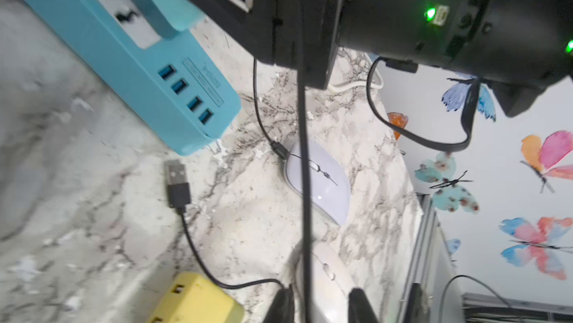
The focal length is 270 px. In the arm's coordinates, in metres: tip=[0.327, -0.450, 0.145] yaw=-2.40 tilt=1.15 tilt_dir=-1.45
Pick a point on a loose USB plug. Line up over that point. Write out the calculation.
Loose USB plug: pixel (176, 179)
Where the gripper would land: (156, 282)
Error right in the image ≈ 0.000 m
Error up in the image ≈ 0.059 m
Image right, in the arm's axes = (cos(yaw), sin(yaw)) = (cos(-2.40), sin(-2.40)) = (-0.737, -0.675)
Image up, in the arm's axes = (-sin(yaw), cos(yaw)) = (0.675, -0.737)
Move = error right * image right + error up * image up = 0.000 * (-0.737, -0.675) + 0.059 * (0.675, -0.737) = (0.040, -0.043) m
New position = tip + move = (0.327, -0.450) + (0.040, -0.043) = (0.367, -0.493) m
Length of the move = sqrt(0.040^2 + (-0.043)^2) = 0.059 m
Lined up already (within 0.02 m)? 0.059 >= 0.02, so no
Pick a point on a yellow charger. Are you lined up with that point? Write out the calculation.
Yellow charger: pixel (190, 320)
Where the gripper would land: (156, 282)
Error right in the image ≈ 0.011 m
Error up in the image ≈ -0.019 m
Image right, in the arm's axes = (cos(yaw), sin(yaw)) = (cos(-2.40), sin(-2.40)) = (-0.737, -0.675)
Image up, in the arm's axes = (-sin(yaw), cos(yaw)) = (0.675, -0.737)
Move = error right * image right + error up * image up = 0.011 * (-0.737, -0.675) + (-0.019) * (0.675, -0.737) = (-0.021, 0.007) m
New position = tip + move = (0.327, -0.450) + (-0.021, 0.007) = (0.306, -0.443) m
Length of the move = sqrt((-0.021)^2 + 0.007^2) = 0.022 m
Lined up (within 0.02 m)? 0.022 >= 0.02, so no
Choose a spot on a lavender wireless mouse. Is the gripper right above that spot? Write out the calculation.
Lavender wireless mouse: pixel (319, 183)
Where the gripper would land: (156, 282)
Error right in the image ≈ 0.131 m
Error up in the image ≈ 0.078 m
Image right, in the arm's axes = (cos(yaw), sin(yaw)) = (cos(-2.40), sin(-2.40)) = (-0.737, -0.675)
Image up, in the arm's axes = (-sin(yaw), cos(yaw)) = (0.675, -0.737)
Move = error right * image right + error up * image up = 0.131 * (-0.737, -0.675) + 0.078 * (0.675, -0.737) = (-0.044, -0.146) m
New position = tip + move = (0.327, -0.450) + (-0.044, -0.146) = (0.283, -0.596) m
Length of the move = sqrt((-0.044)^2 + (-0.146)^2) = 0.152 m
Lined up (within 0.02 m)? 0.152 >= 0.02, so no
